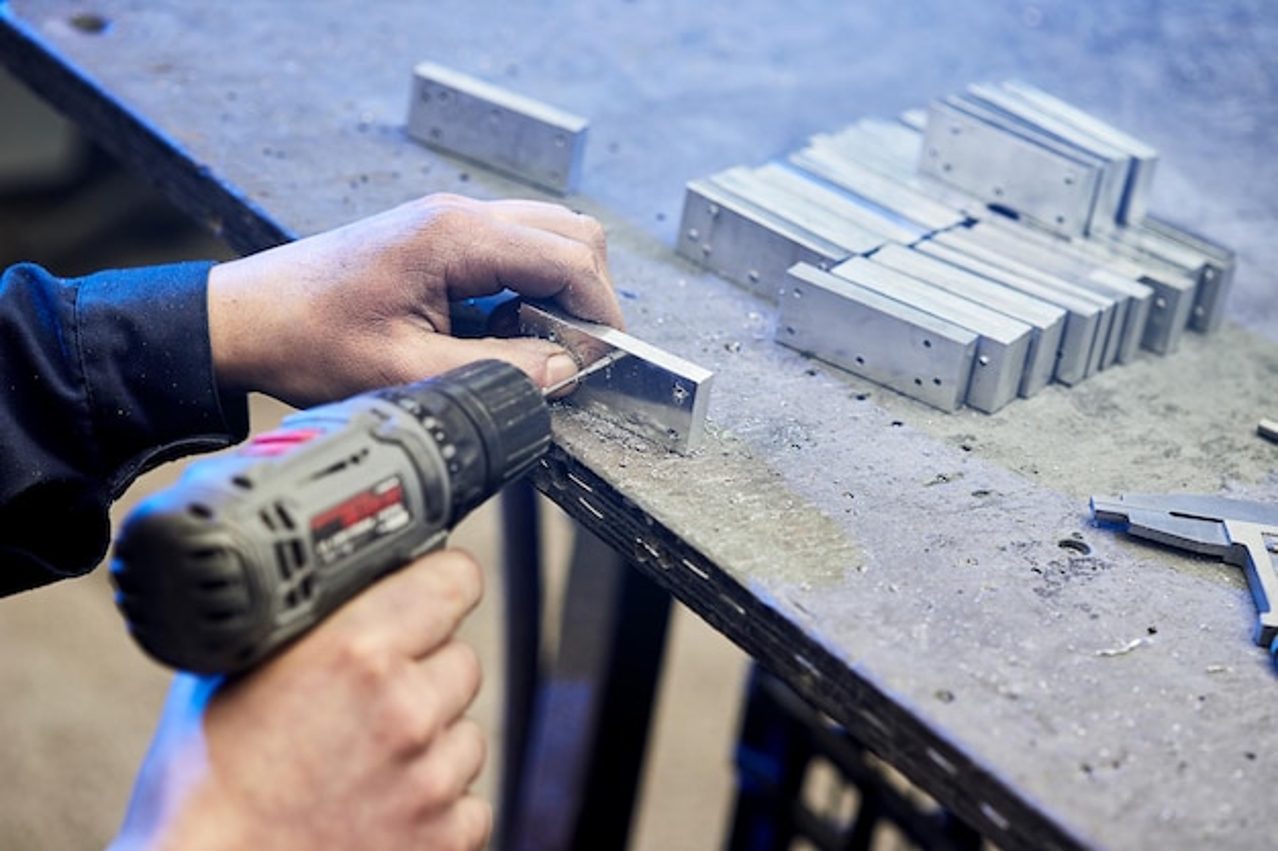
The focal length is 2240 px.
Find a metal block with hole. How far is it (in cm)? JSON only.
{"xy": [876, 337], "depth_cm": 104.2}
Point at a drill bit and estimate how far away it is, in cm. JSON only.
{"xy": [586, 372], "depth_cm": 97.9}
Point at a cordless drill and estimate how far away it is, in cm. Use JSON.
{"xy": [319, 513], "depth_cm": 80.2}
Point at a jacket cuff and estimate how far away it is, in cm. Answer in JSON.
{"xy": [152, 368], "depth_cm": 98.1}
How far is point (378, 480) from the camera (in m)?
0.824
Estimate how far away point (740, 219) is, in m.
1.113
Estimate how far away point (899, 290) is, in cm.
106.4
